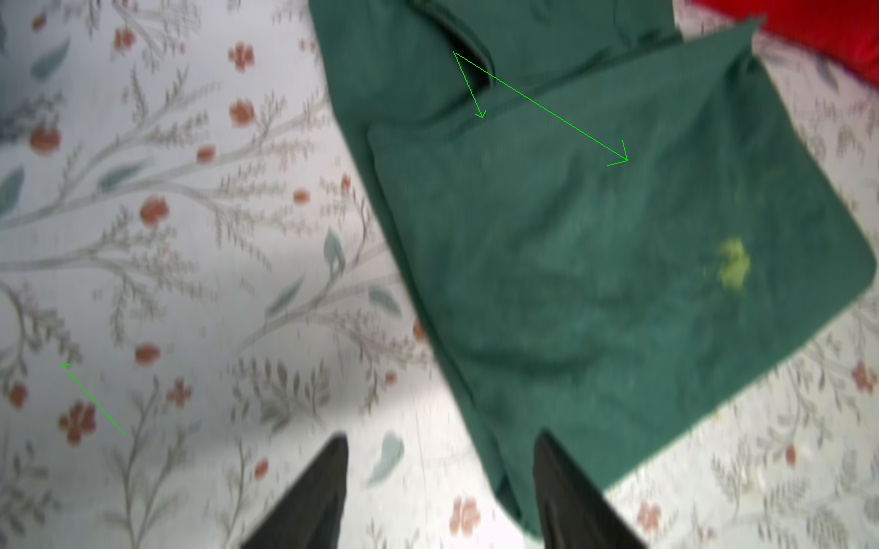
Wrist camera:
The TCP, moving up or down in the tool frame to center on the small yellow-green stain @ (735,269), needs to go 0.3 inches up.
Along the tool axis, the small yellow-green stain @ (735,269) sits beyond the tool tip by 4.1 inches.
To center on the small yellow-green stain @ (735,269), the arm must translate right.
